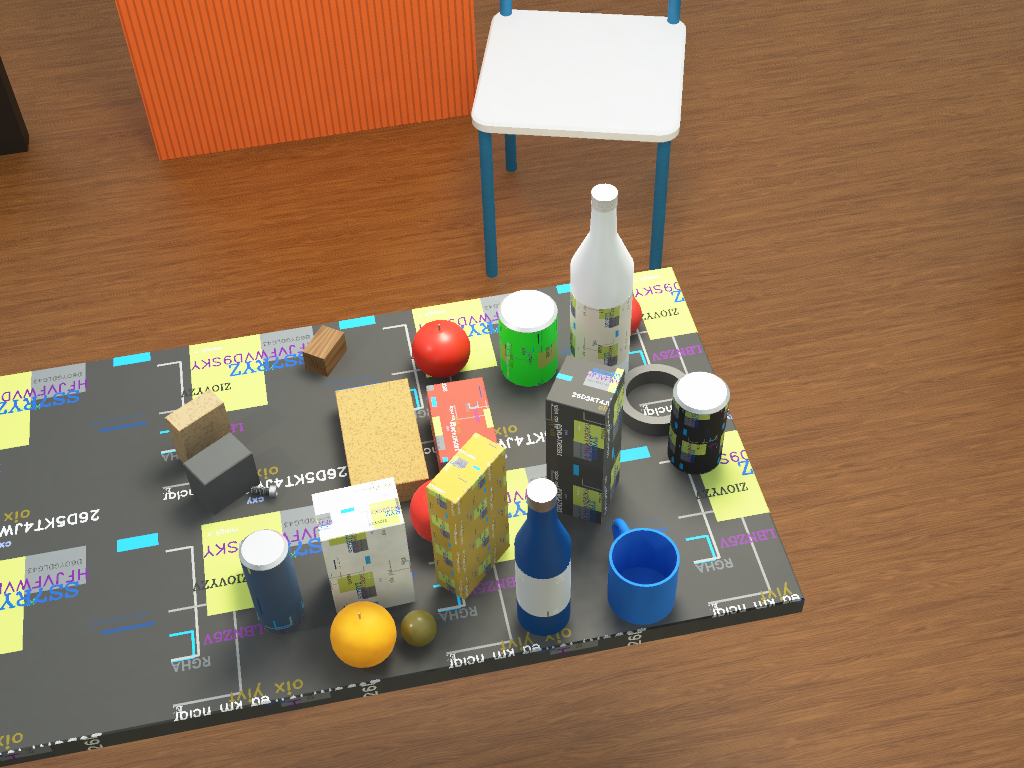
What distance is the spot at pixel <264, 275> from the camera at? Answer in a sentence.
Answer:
From the viewpoint of this photo, the spot at pixel <264, 275> is 10.8 feet away.
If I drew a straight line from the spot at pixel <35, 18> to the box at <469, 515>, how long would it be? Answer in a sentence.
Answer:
As the crow flies, the spot at pixel <35, 18> to the box at <469, 515> is 10.1 feet.
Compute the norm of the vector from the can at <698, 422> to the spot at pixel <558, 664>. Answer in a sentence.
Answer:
The real-world distance between the can at <698, 422> and the spot at pixel <558, 664> is approximately 3.6 feet.
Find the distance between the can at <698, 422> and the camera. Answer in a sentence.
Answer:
From where the picture was taken, the can at <698, 422> is about 5.3 feet away.
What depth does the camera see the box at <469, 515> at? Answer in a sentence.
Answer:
In camera coordinates, the box at <469, 515> has a depth of 4.9 feet.
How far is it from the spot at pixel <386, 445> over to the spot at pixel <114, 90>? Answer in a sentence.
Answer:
The real-world distance between the spot at pixel <386, 445> and the spot at pixel <114, 90> is approximately 8.0 feet.
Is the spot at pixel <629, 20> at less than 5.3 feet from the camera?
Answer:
No.
